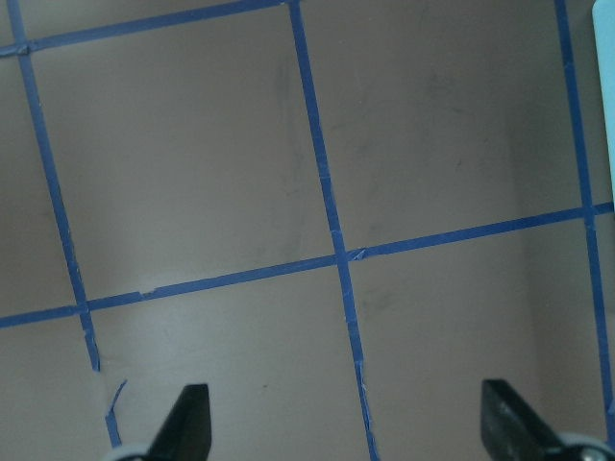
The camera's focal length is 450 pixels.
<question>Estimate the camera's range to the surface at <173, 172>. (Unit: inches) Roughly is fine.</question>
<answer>16 in.</answer>
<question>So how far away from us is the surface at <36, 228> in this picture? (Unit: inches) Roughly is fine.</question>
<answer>16 in.</answer>
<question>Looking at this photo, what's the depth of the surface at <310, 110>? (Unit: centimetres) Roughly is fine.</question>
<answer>Looks like 40 cm.</answer>
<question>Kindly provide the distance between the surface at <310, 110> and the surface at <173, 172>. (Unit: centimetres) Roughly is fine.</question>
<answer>It's about 14 cm.</answer>
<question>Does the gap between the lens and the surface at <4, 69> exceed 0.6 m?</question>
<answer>no</answer>
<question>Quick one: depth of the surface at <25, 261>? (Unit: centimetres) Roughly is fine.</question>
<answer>It's 41 cm away.</answer>
